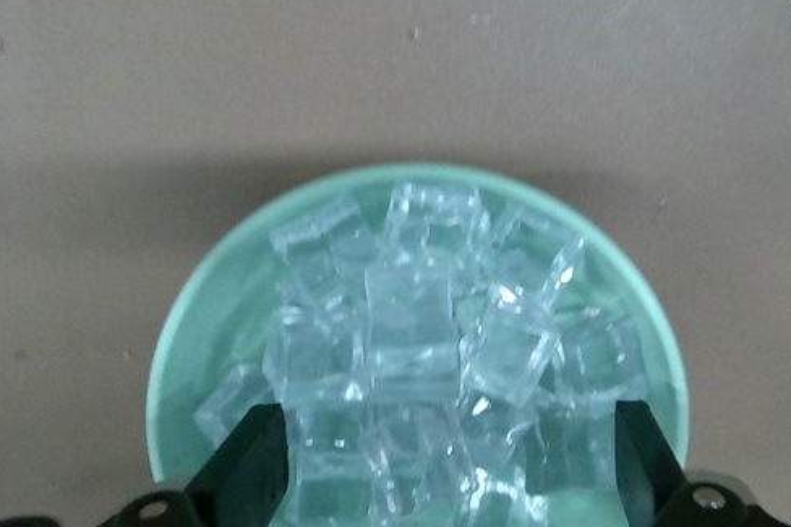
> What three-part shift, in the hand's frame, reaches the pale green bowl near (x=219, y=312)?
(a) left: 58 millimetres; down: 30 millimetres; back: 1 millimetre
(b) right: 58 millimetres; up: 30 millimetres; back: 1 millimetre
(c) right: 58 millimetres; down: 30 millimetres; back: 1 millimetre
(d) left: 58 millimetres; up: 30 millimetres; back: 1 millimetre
(d) left: 58 millimetres; up: 30 millimetres; back: 1 millimetre
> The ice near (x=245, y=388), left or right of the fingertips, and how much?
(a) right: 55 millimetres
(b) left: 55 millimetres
(b) left: 55 millimetres
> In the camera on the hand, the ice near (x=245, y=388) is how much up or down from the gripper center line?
Up: 6 millimetres.
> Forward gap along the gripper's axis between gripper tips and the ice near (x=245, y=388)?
5 millimetres.
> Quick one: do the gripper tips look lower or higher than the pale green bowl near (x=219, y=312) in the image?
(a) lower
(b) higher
(a) lower
